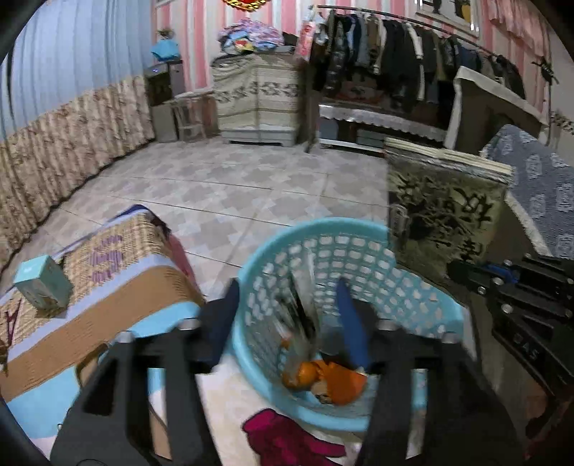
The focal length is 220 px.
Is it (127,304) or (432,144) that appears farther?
(432,144)

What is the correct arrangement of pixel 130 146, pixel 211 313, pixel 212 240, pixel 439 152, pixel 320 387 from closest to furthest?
pixel 211 313 < pixel 439 152 < pixel 320 387 < pixel 212 240 < pixel 130 146

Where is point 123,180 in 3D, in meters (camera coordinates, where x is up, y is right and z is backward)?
(0.434, -1.481, -1.585)

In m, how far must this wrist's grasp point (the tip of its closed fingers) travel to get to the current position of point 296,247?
0.157

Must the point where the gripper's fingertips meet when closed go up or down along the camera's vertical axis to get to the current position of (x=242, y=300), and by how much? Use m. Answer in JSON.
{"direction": "down", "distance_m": 0.034}

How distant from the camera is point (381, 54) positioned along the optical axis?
1134 mm

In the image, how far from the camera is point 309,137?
1.988 m

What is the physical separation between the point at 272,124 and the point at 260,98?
0.267 meters

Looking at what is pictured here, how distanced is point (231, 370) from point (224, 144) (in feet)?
7.212

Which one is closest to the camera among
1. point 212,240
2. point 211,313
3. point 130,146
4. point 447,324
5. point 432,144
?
point 211,313

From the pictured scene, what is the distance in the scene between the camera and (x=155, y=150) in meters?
2.128

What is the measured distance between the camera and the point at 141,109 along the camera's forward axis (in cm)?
202.6

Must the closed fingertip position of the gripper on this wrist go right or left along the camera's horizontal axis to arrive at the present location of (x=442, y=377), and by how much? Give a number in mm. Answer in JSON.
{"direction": "right", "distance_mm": 49}

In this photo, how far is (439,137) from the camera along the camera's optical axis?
1486 millimetres

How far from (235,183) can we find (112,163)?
6.369ft

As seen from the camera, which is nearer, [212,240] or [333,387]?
[333,387]

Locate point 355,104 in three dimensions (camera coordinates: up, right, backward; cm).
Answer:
(110.6, 61.6, -170.1)

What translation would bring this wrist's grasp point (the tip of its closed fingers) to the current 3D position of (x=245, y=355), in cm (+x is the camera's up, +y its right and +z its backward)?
(-6.9, -3.3, -2.6)

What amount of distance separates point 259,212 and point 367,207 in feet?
1.981

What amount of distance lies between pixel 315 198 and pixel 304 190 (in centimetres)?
10.4

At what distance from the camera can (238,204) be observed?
48.27 inches

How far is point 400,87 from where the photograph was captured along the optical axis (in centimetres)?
125.9

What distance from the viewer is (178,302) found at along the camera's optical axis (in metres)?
0.218

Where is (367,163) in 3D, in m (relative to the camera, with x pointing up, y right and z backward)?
(0.530, 0.656, -1.673)

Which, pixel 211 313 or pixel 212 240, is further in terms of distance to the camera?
pixel 212 240

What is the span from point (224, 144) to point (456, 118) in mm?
2125

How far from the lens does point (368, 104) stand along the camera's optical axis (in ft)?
5.827
